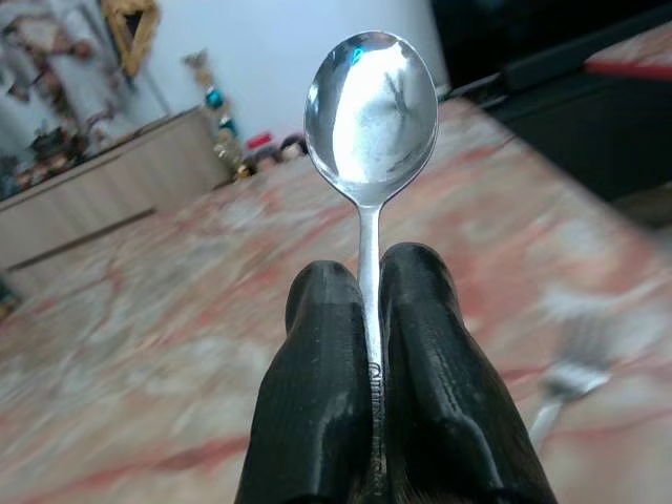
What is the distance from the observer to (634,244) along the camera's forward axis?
0.281 metres

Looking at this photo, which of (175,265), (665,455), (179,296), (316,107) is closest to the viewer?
(316,107)

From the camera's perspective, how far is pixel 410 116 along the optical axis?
0.123 meters

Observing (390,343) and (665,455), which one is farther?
(665,455)

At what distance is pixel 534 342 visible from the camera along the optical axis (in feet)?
0.796

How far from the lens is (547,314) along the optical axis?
25.7 centimetres

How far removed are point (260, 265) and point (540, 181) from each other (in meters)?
0.311

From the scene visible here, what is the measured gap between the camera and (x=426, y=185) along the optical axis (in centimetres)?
50.8

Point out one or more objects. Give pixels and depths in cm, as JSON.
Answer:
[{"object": "spoon", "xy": [371, 105], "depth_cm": 12.5}]

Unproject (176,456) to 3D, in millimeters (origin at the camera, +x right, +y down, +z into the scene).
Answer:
(-105, 134, 276)

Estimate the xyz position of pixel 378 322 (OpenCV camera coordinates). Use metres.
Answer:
(0.009, 0.016, 0.095)

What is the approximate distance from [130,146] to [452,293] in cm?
115.2

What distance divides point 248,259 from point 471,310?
1.021 ft

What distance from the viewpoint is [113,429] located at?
329 millimetres

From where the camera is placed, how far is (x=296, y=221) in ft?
1.883

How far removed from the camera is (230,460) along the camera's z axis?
0.837ft

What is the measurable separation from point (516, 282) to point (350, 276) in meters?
0.234

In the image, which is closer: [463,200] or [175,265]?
[463,200]
